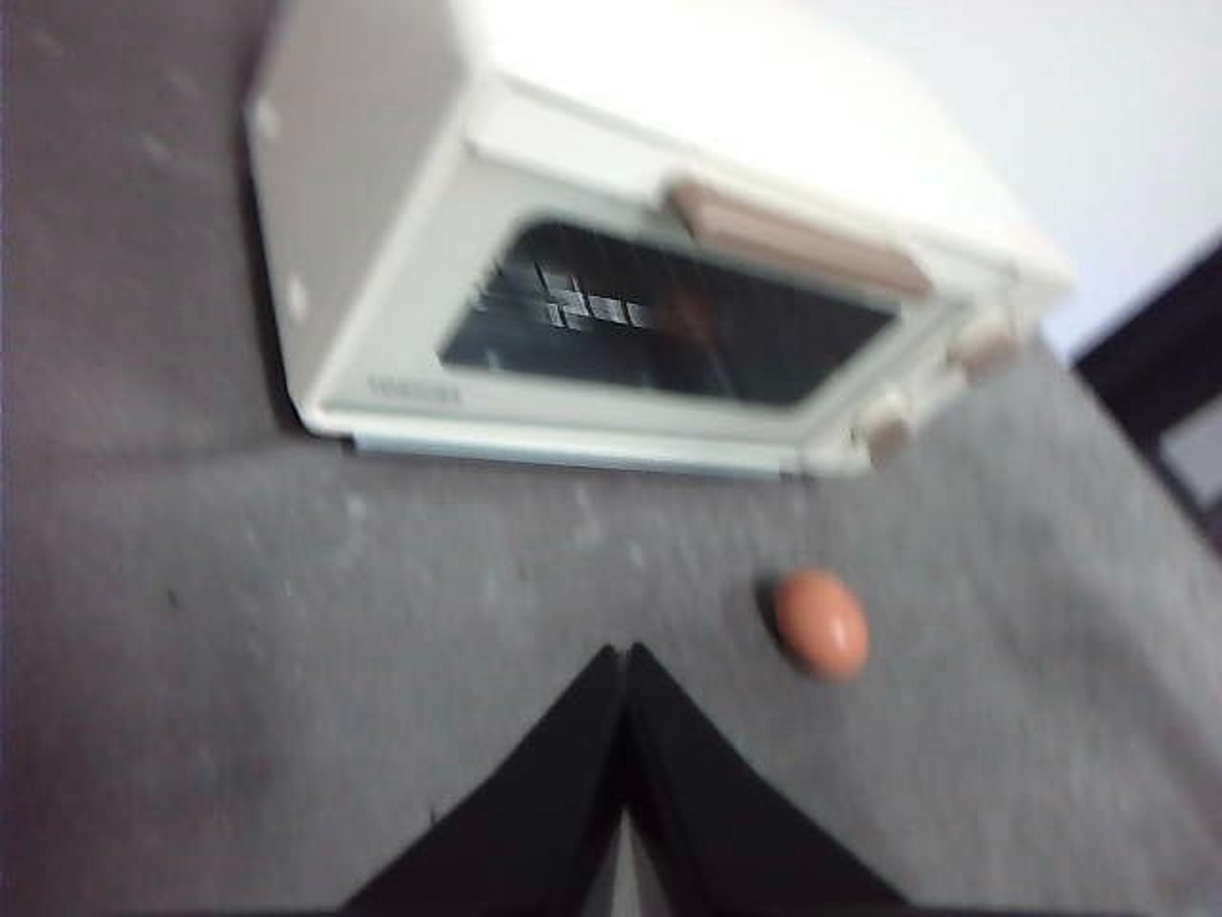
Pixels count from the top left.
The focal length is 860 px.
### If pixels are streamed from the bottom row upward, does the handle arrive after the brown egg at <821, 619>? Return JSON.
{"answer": "yes"}

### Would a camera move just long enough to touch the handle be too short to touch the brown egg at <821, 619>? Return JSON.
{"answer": "yes"}

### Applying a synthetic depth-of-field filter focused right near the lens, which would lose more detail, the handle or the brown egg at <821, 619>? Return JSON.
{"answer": "the brown egg"}

